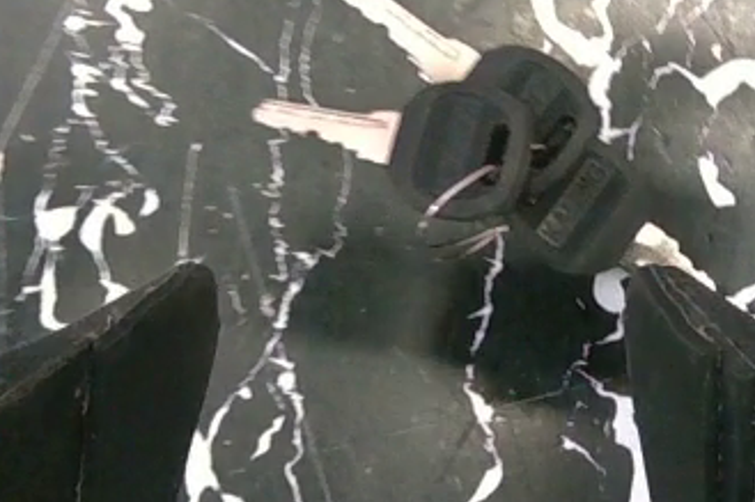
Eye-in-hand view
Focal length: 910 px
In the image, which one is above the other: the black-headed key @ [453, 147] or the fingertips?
the black-headed key @ [453, 147]
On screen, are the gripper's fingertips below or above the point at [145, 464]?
above
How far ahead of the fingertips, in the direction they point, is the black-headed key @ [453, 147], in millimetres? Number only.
33
